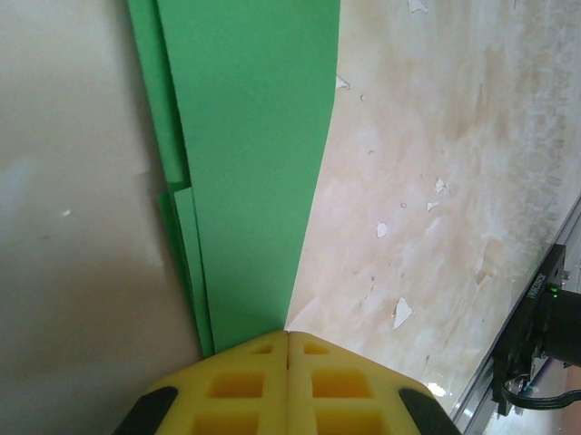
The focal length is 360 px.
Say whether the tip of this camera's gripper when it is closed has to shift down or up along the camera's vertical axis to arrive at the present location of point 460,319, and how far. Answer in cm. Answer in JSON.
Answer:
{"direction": "down", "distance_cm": 2.1}

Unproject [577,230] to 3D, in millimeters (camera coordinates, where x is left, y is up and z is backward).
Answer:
(-388, -13, -467)

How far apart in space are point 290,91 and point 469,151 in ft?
0.43

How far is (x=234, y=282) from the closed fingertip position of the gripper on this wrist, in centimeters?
2.9

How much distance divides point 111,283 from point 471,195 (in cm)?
17.7

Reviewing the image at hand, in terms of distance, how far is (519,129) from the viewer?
0.23 meters

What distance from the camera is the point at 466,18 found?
0.15m

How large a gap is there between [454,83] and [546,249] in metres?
0.29

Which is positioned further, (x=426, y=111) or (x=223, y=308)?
(x=426, y=111)

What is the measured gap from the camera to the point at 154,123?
2.49 inches

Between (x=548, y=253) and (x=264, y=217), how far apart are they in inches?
15.53

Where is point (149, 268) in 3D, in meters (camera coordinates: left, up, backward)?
(0.026, -0.009, -0.069)

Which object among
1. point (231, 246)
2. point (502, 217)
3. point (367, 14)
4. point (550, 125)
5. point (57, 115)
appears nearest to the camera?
point (57, 115)

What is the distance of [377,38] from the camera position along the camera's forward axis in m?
0.11

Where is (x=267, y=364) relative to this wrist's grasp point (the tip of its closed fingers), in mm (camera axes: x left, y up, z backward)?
(4, 5, 21)

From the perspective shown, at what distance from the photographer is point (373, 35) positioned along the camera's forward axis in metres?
0.11

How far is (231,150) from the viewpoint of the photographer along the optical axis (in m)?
0.07

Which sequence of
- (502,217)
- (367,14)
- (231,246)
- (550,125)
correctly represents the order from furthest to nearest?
(550,125), (502,217), (367,14), (231,246)

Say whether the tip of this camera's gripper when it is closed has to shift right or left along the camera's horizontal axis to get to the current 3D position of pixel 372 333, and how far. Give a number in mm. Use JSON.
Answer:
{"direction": "right", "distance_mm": 32}

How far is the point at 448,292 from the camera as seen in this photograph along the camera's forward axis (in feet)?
0.59

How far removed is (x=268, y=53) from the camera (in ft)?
0.24

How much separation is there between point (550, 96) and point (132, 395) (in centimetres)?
33.9

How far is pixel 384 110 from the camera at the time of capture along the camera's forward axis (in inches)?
4.61

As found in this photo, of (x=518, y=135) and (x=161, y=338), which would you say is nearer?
(x=161, y=338)

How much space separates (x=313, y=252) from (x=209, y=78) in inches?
2.19

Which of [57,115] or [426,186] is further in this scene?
[426,186]

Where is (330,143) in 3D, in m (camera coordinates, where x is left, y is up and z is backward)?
(-0.013, 0.022, -0.101)
